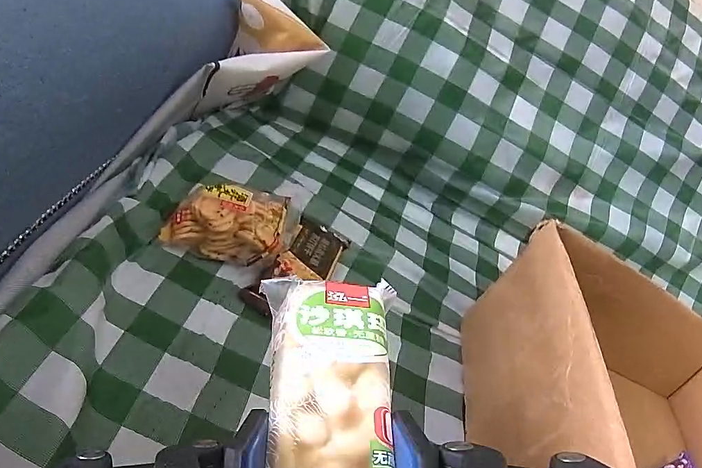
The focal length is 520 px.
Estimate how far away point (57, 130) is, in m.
0.247
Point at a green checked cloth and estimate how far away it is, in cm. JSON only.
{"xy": [486, 64], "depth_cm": 52.3}
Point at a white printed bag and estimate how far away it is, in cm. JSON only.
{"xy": [264, 36], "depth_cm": 46.2}
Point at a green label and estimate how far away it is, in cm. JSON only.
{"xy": [330, 383], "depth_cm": 15.5}
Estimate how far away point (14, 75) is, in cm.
20.1
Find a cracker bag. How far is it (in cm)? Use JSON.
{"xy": [226, 220], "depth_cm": 35.1}
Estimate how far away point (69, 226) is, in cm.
30.2
